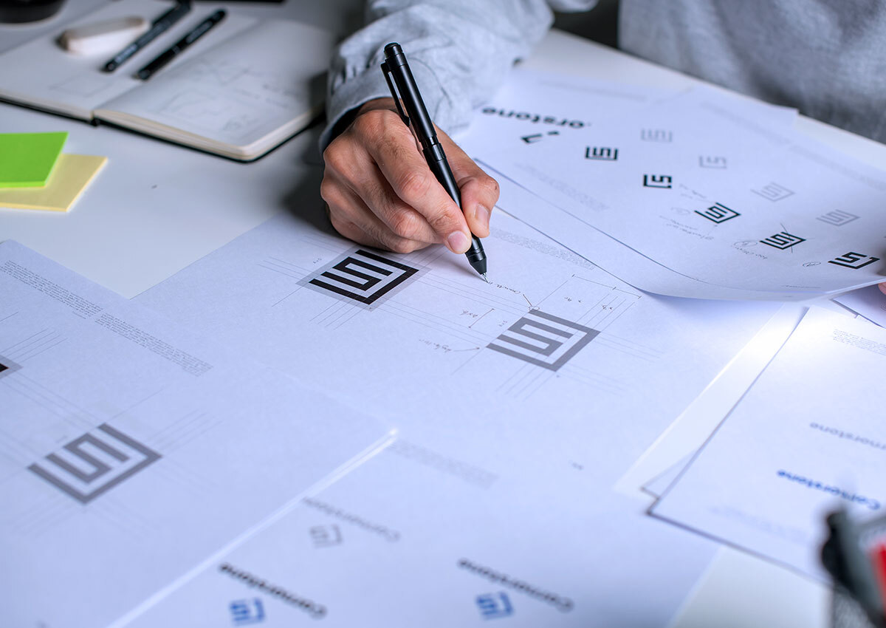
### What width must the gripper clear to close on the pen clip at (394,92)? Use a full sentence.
The span of the pen clip at (394,92) from edge to edge is 0.003 m.

